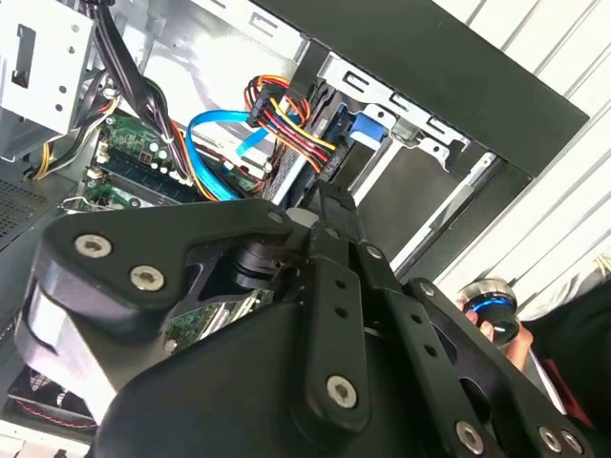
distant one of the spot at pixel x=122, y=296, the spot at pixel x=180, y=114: The spot at pixel x=180, y=114
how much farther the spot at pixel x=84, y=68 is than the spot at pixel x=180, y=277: 0.10 meters
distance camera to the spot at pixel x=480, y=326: 0.43 meters
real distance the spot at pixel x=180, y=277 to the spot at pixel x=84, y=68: 0.16 meters
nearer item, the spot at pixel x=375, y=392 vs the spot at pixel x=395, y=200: The spot at pixel x=375, y=392
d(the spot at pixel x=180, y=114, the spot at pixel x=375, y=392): 0.33 meters
